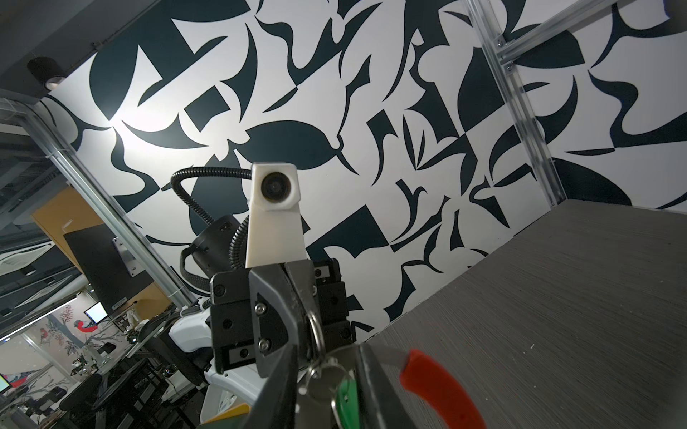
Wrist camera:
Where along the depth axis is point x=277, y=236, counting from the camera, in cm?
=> about 19.0 centimeters
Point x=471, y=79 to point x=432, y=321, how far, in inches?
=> about 23.5 inches
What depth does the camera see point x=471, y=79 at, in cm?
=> about 63.8 centimeters
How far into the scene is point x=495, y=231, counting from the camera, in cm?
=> about 71.9 centimeters
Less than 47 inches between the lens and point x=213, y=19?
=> yes
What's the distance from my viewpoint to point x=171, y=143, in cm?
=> about 60.4 centimeters
